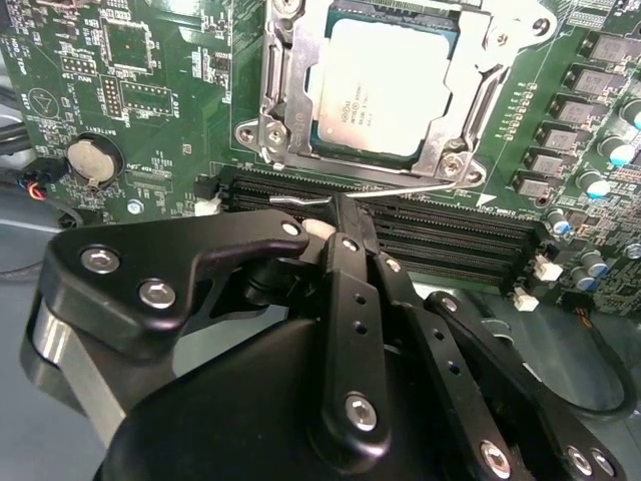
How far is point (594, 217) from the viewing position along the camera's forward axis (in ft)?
0.558

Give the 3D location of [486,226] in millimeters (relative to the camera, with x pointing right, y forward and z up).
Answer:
(75, 176, 5)

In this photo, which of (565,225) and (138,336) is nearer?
(138,336)

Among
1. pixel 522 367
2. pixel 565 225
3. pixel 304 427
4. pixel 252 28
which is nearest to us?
pixel 304 427

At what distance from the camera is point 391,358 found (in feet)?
0.297

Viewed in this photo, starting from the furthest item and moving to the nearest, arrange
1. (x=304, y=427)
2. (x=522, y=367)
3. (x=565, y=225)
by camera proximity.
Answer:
1. (x=565, y=225)
2. (x=522, y=367)
3. (x=304, y=427)

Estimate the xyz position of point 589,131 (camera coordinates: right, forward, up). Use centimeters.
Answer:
(10.2, 14.8, 4.0)

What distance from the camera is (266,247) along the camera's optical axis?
0.331 ft

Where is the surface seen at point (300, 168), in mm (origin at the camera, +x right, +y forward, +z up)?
(-8, 170, 30)

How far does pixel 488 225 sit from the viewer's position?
17.6cm

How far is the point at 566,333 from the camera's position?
7.55 inches

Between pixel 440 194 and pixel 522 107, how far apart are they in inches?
1.79

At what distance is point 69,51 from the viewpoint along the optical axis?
14.9 centimetres

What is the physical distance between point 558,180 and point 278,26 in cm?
12.5

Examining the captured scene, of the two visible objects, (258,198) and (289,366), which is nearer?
(289,366)

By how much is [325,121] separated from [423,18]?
47 millimetres

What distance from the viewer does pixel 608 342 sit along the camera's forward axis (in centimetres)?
18.9

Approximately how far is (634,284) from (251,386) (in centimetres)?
20.6

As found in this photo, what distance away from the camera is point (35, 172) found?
16.8 cm

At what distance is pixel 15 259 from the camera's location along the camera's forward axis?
0.179 meters

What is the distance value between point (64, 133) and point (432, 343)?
173mm

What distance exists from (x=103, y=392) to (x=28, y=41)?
0.495ft
